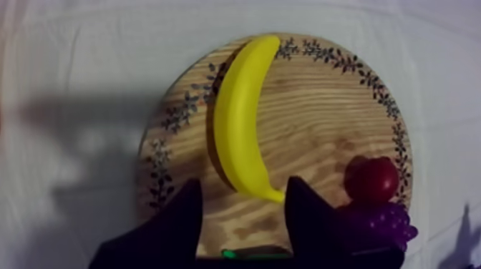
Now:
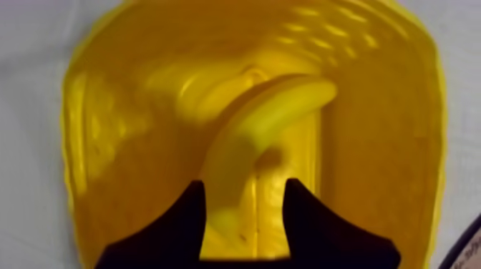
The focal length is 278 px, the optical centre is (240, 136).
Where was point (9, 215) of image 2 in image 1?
out of view
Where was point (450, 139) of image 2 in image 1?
[100, 17]
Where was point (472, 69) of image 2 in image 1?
out of view
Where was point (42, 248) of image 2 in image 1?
out of view
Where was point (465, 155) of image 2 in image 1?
[127, 25]
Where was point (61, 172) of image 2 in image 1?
out of view
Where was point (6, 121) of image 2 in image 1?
out of view
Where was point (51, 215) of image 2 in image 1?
out of view
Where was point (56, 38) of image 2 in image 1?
out of view
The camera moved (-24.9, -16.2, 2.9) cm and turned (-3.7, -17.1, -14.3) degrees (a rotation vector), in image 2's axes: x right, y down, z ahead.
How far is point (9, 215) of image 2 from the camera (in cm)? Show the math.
In image 1: out of view, so can't triangulate
Depth ≈ 23.6 cm
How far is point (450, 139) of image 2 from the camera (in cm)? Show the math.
In image 1: (100, 17)
Lens distortion: too large to triangulate
Depth ≈ 22.5 cm
